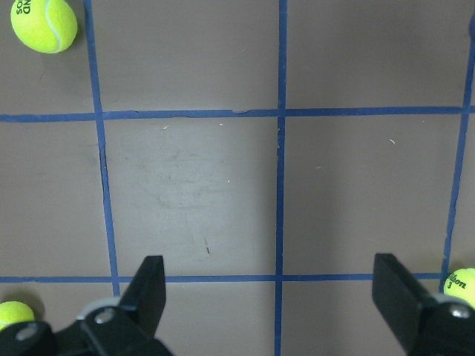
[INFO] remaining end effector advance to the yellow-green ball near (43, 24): 25.0 cm
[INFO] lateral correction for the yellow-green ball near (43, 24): Left: 23.6 cm
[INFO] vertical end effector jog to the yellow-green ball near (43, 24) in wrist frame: Up: 15.7 cm
